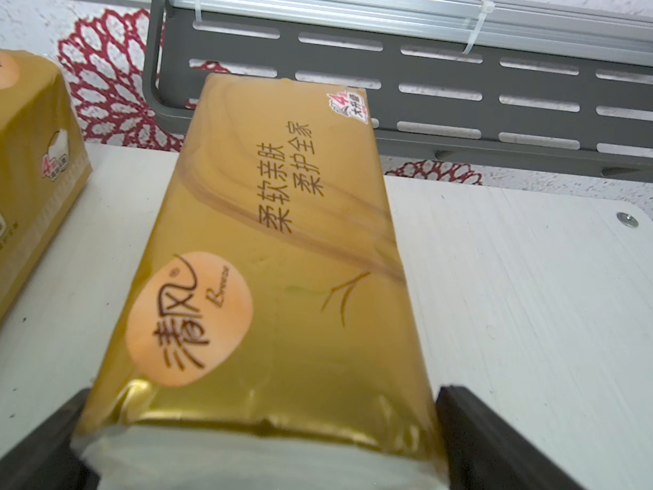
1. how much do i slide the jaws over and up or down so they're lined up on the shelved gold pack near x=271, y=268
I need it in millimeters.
3mm left, 35mm up
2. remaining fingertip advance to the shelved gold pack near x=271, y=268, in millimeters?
approx. 9mm
